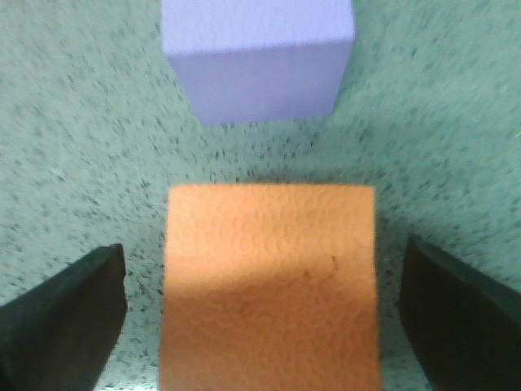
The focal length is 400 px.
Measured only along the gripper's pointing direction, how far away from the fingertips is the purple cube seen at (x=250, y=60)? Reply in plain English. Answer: The remaining forward travel before the fingers are even with the purple cube seen at (x=250, y=60) is 3.6 cm.
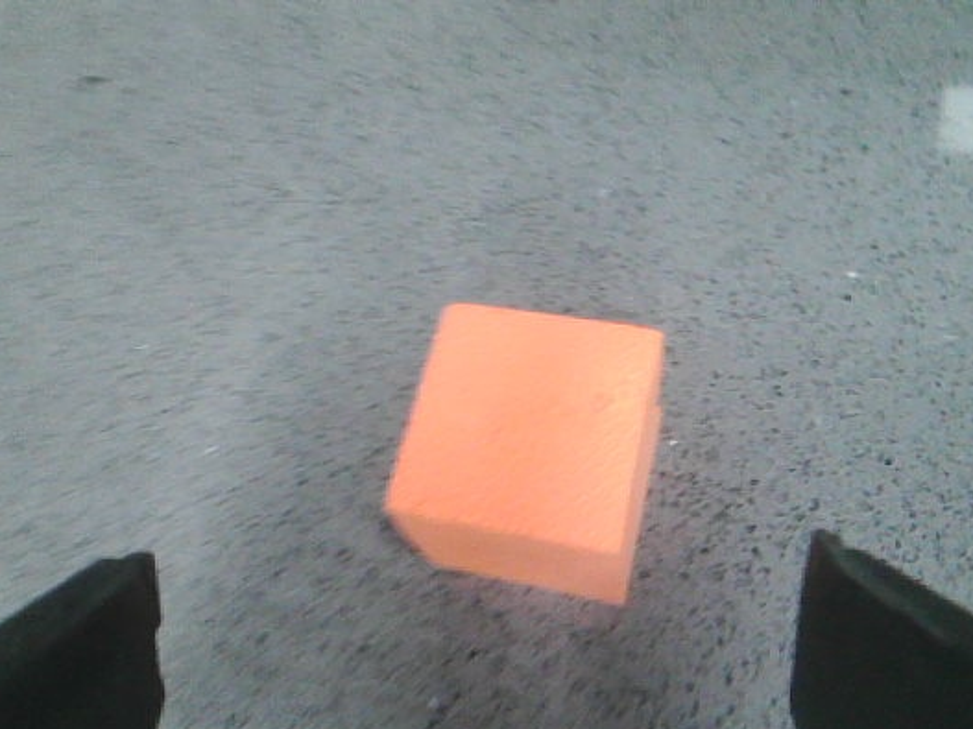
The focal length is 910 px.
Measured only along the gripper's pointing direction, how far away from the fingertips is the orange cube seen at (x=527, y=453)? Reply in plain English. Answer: The remaining forward travel before the fingers are even with the orange cube seen at (x=527, y=453) is 10.5 cm.
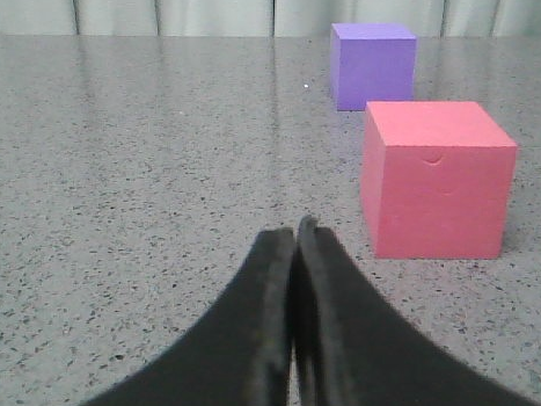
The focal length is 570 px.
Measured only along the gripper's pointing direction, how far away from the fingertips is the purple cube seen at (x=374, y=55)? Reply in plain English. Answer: The remaining forward travel before the fingers are even with the purple cube seen at (x=374, y=55) is 34.3 cm.
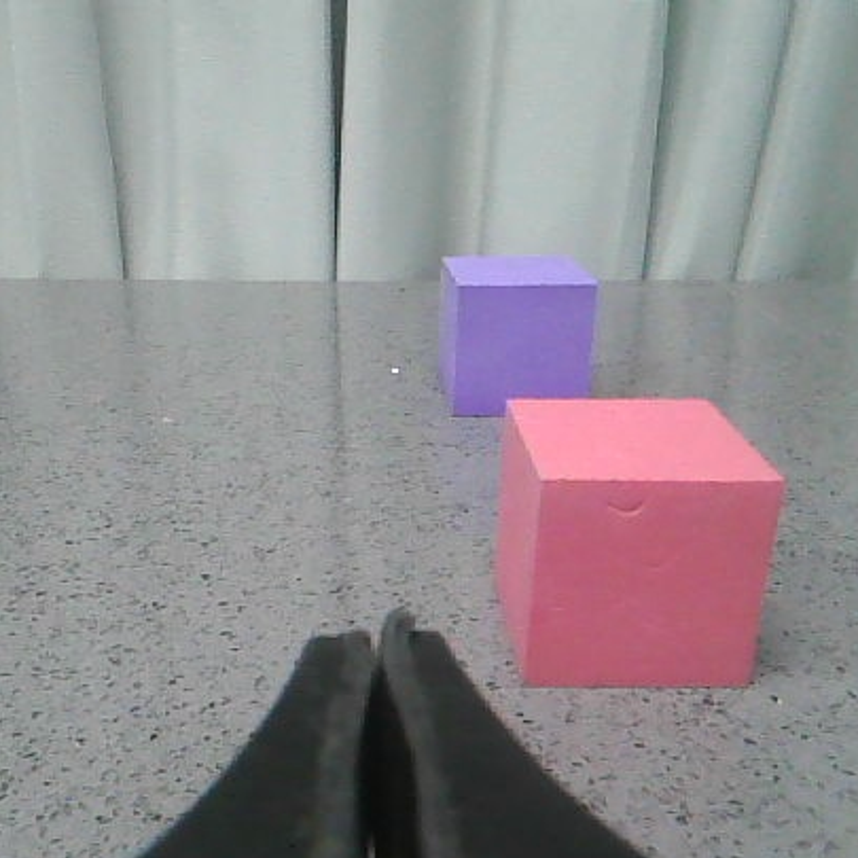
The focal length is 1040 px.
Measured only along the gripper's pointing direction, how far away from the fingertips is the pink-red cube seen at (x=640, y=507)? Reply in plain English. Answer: The remaining forward travel before the fingers are even with the pink-red cube seen at (x=640, y=507) is 13.8 cm.
